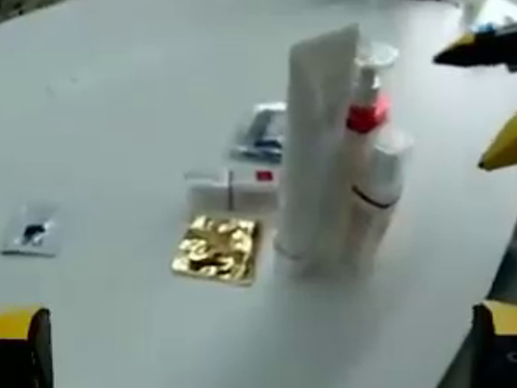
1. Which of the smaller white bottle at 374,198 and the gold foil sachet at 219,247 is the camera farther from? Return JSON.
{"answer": "gold foil sachet"}
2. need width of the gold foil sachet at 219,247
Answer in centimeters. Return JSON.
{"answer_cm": 6.2}
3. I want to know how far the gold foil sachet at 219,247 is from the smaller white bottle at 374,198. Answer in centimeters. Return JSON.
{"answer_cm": 13.3}
